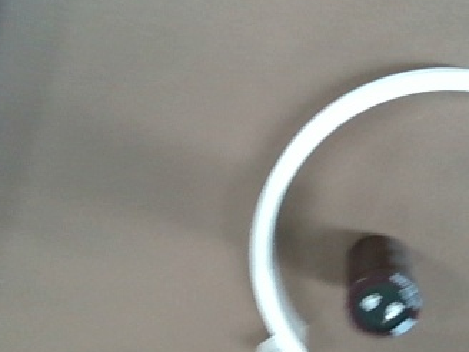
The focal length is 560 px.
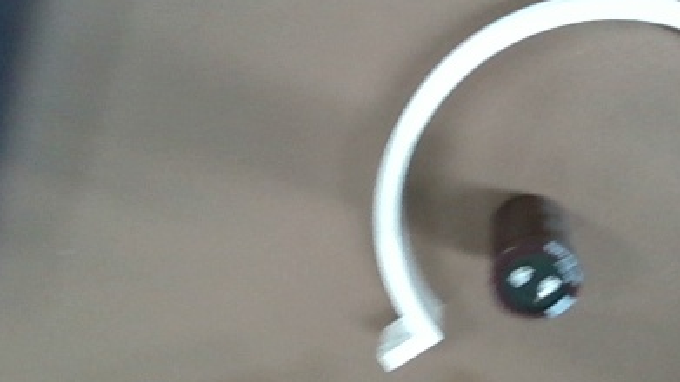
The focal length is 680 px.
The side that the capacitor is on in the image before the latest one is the right.
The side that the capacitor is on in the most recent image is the right.
